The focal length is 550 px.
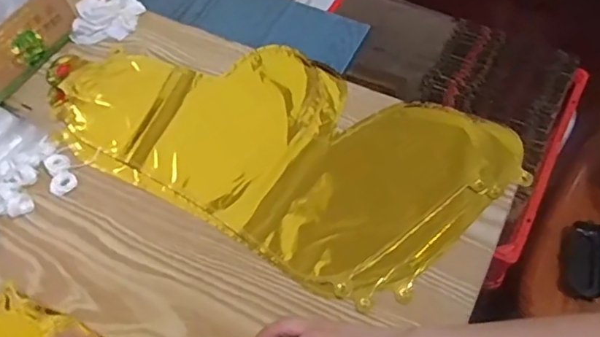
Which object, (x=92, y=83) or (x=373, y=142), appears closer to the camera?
(x=373, y=142)

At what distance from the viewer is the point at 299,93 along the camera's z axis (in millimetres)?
570

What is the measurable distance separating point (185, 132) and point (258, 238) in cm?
13.8

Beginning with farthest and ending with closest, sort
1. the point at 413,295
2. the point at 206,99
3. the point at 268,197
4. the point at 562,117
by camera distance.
1. the point at 562,117
2. the point at 206,99
3. the point at 268,197
4. the point at 413,295

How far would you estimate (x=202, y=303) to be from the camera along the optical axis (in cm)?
47.4

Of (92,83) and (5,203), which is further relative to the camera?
(92,83)

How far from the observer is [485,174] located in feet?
1.635

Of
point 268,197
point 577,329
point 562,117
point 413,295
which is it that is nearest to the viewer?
point 577,329

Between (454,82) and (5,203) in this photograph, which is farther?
(454,82)

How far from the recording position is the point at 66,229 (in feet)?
1.722

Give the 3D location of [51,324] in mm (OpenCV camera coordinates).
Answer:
(-195, 123, 463)

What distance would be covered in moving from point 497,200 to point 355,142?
14.3cm

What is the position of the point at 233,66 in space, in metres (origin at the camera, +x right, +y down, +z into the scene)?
(-0.068, -0.109, 0.592)

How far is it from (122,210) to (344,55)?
0.917ft

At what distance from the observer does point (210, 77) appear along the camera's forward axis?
0.588m

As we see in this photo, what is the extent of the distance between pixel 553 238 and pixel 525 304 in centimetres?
11.9

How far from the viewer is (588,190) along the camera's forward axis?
2.868 ft

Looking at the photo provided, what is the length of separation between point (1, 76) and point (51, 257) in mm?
209

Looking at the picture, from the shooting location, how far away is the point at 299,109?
1.836ft

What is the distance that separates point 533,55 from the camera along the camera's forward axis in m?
0.832

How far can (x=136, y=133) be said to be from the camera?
22.27 inches

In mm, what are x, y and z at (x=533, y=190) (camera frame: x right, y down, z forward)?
(330, 31, 757)

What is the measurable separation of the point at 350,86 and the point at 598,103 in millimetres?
1457
